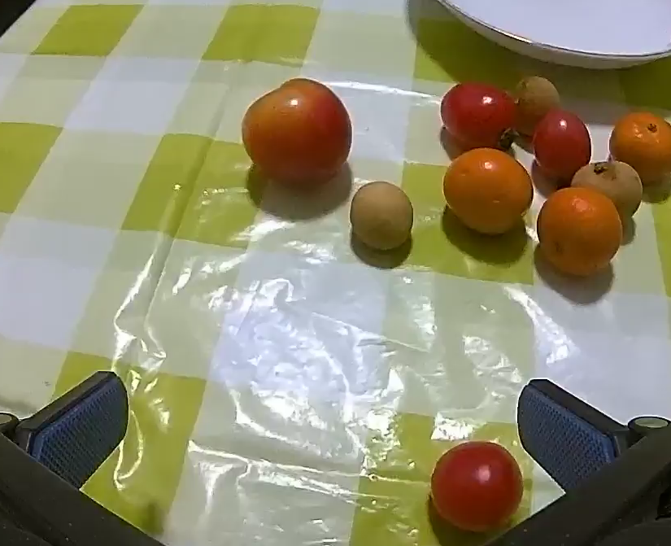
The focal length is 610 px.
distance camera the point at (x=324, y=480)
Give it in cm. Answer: Roughly 18.4cm.
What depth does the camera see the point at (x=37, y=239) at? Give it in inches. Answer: Looks like 9.3in.
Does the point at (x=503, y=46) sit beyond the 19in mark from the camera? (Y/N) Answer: N.
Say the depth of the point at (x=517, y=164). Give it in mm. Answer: 223mm or so.
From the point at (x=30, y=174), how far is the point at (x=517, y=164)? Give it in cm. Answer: About 21.6cm apart.
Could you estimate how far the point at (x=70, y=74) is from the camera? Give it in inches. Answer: Somewhere near 11.7in.
